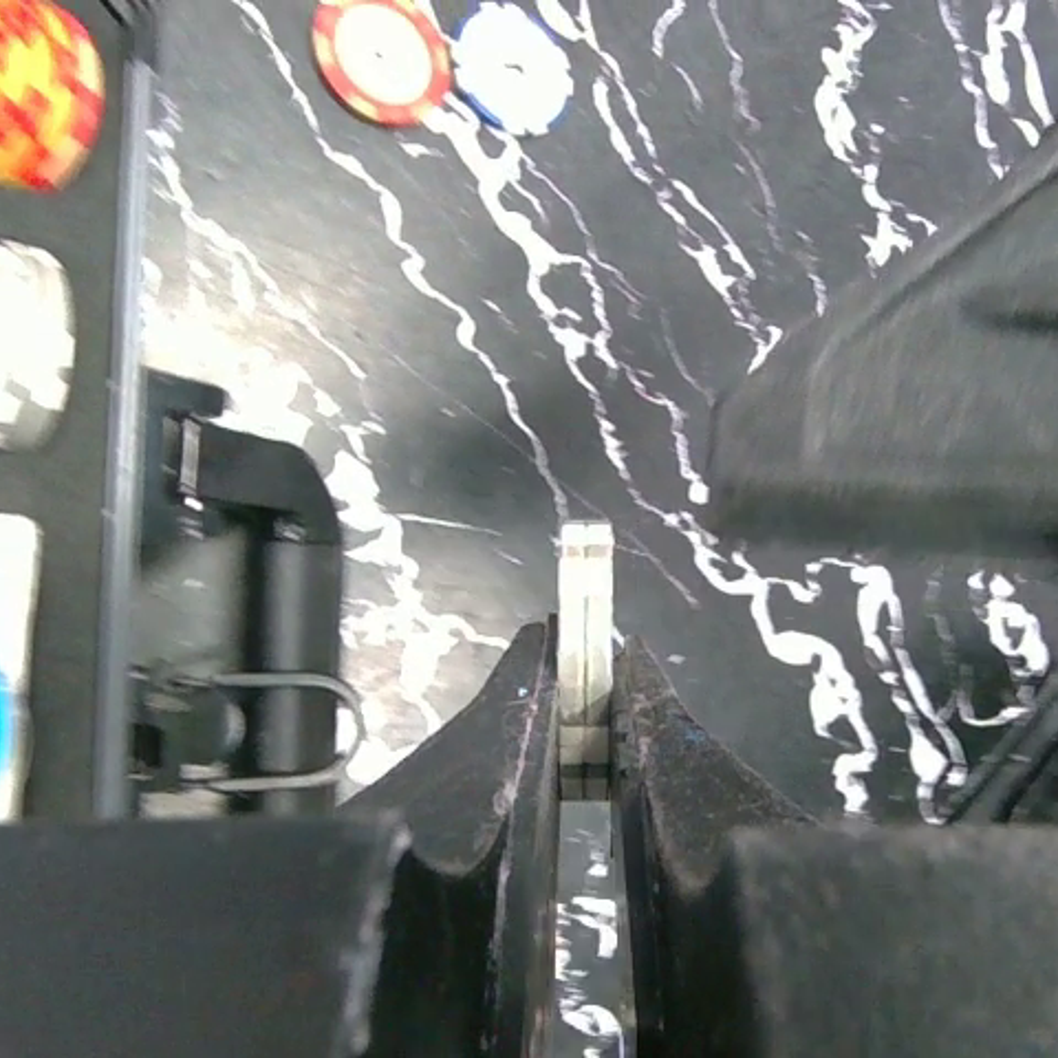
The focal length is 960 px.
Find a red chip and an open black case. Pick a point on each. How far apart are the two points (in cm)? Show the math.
Red chip: pixel (380, 49), depth ≈ 27.3 cm
Open black case: pixel (111, 331), depth ≈ 19.1 cm
Gap in the image plane ≈ 10.5 cm
Depth gap = 27.3 − 19.1 = 8.2 cm
Distance = √(gap in the image plane² + depth gap²) = √(10.5² + 8.2²) = 13.3 cm
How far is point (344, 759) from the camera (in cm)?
24.3
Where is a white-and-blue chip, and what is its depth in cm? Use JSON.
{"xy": [512, 62], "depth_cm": 29.6}
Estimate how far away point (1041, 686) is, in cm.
42.8
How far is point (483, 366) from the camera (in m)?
0.291
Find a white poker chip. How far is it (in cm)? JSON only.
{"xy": [583, 607], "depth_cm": 12.6}
